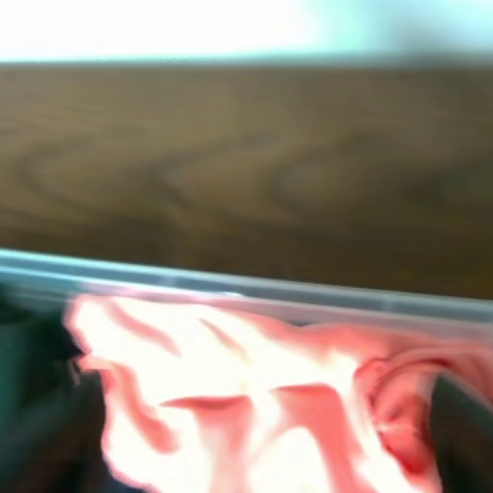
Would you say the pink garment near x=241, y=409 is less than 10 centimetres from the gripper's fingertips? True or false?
true

